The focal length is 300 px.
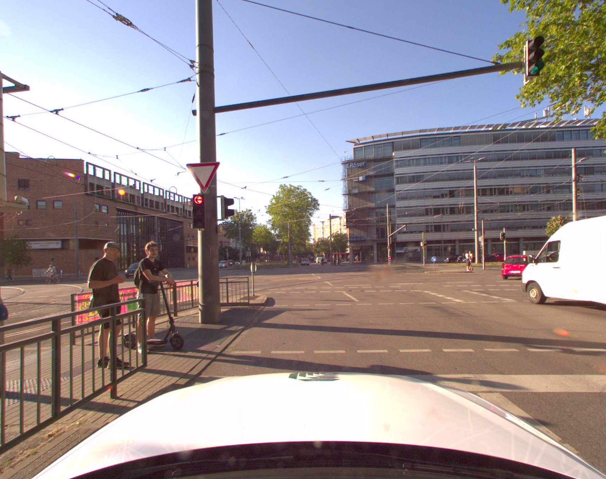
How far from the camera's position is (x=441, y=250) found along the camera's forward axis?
59041mm

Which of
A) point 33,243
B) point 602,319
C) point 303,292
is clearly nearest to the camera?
point 602,319

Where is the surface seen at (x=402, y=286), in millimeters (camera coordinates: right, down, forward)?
(5039, 2387, 15162)

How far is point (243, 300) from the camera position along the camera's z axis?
1065 centimetres

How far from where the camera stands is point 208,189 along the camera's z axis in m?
7.66

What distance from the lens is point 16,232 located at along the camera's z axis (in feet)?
174

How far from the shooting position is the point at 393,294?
40.2 feet

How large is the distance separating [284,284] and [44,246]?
55.7 meters

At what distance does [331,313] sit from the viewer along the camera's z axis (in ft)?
27.1

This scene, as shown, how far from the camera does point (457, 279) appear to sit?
18.8m

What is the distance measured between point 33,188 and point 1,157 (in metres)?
66.7

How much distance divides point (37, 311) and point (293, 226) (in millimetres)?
55621

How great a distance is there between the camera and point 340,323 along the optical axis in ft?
23.1

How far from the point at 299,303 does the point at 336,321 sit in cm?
349

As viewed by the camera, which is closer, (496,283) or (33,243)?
(496,283)

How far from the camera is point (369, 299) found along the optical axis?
11039 millimetres

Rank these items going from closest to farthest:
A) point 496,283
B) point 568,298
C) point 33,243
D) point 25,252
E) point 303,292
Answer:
point 568,298 < point 303,292 < point 496,283 < point 25,252 < point 33,243

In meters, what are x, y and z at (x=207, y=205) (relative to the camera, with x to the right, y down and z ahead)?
(-2.36, -0.82, 7.66)

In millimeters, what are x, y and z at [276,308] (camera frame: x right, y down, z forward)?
(-817, 2154, 9451)

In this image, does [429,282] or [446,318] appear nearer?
[446,318]

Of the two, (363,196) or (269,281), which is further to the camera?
(363,196)

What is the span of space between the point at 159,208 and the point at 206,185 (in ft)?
250

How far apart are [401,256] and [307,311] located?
56.7 meters
